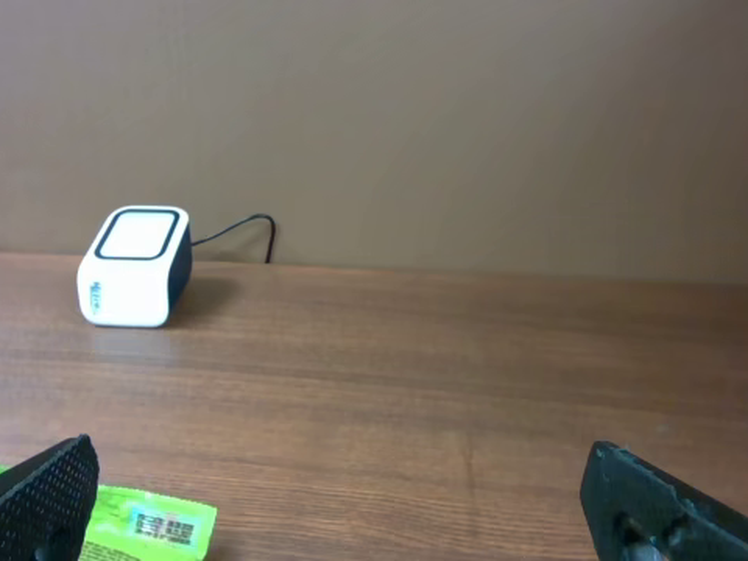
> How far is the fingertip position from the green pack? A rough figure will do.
22 centimetres
